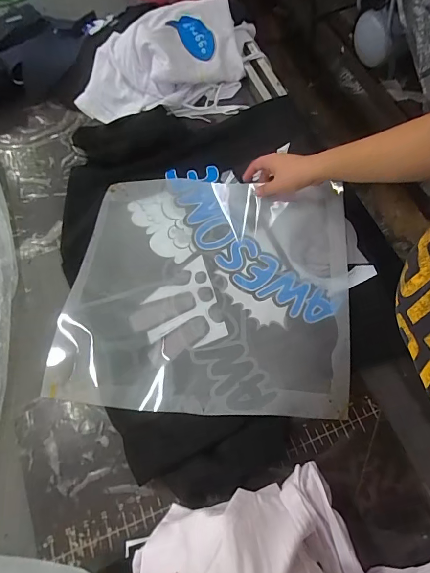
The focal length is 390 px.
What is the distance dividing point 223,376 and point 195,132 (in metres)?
0.520

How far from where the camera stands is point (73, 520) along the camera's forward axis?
556 millimetres

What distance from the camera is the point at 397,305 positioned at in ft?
1.187

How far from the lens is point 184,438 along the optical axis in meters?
0.542

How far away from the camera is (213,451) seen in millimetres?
532

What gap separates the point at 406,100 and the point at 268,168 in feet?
5.998

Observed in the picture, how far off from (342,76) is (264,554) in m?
2.210

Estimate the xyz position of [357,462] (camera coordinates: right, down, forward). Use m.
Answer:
(0.202, 0.247, 0.513)

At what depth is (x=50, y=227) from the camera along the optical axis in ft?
2.596

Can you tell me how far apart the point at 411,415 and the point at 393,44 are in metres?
2.024

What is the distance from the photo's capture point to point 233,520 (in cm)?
44.2

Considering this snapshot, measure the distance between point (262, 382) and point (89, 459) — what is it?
0.903 feet

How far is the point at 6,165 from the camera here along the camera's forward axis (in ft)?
2.928

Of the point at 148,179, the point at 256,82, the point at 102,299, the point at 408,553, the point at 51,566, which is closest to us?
the point at 408,553

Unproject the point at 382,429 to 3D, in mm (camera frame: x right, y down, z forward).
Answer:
(242, 206, 521)

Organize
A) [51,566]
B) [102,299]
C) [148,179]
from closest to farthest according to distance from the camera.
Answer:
1. [51,566]
2. [102,299]
3. [148,179]

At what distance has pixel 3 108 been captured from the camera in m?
0.901

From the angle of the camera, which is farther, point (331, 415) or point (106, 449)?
point (106, 449)

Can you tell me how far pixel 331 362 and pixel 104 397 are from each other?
1.155 ft

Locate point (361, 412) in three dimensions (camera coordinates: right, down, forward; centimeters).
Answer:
(21.7, 18.4, 53.5)

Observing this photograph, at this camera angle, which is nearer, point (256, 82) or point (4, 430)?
point (4, 430)

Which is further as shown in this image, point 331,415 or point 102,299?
point 102,299

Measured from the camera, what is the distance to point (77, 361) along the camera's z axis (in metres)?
0.655
